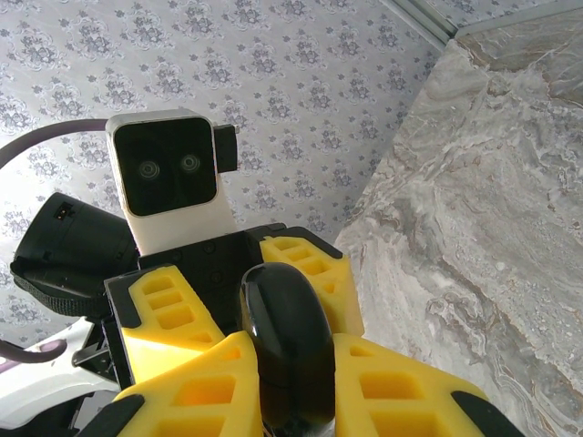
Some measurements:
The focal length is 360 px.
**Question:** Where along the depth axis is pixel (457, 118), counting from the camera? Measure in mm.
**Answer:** It's about 568 mm away.

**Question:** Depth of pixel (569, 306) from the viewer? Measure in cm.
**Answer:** I'd estimate 32.9 cm.

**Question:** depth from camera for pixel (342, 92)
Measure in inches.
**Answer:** Roughly 27.9 in.

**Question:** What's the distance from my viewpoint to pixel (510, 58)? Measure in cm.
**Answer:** That's 52.0 cm.

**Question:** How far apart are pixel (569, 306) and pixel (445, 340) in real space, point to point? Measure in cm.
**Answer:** Roughly 13.9 cm.

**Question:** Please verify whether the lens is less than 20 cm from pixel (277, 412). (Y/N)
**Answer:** Y

